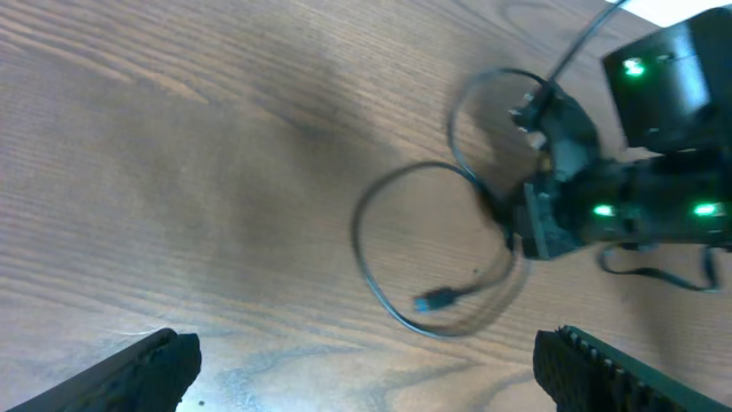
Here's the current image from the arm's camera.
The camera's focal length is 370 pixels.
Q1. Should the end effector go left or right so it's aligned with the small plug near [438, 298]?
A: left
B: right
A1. B

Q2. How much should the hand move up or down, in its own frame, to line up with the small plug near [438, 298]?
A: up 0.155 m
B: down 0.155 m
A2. B

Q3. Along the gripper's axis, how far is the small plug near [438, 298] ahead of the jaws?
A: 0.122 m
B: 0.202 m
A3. B

